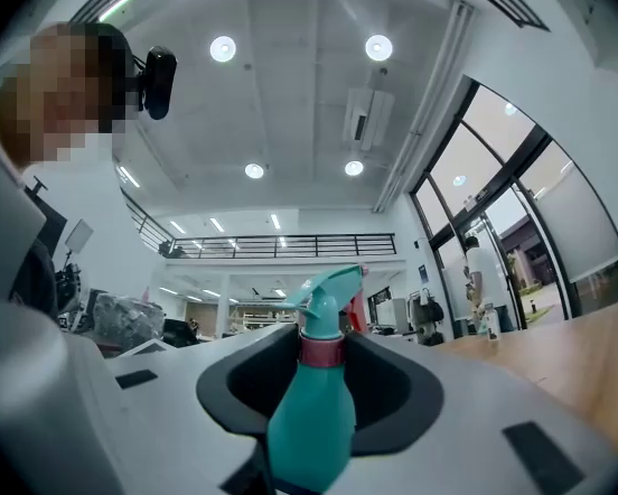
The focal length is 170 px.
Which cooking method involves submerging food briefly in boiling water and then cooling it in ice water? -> Blanching
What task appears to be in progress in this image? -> A gripper appears to be grasping or handling a spray bottle.
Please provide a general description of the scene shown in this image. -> The image shows a spacious, bright indoor area with a high white ceiling, round ceiling lights and an upper level bordered by a dark railing. A teal bottle is positioned between dark gripper jaws in the foreground, and a wooden surface lies to the right. One person is close by on the left, while another stands near large glass doors and windows.
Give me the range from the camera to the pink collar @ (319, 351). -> around 9.1 cm
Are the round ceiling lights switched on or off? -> Switched on
